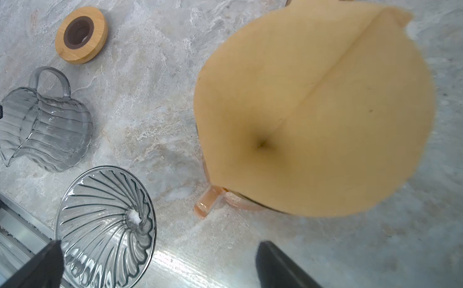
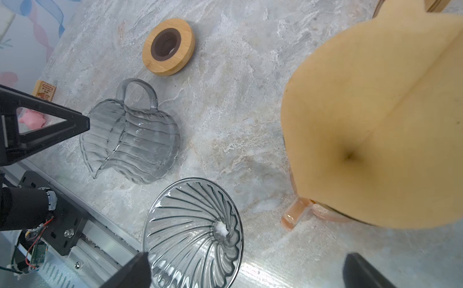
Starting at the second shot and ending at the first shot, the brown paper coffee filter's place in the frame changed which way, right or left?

left

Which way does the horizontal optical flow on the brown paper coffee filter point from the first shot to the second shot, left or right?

right

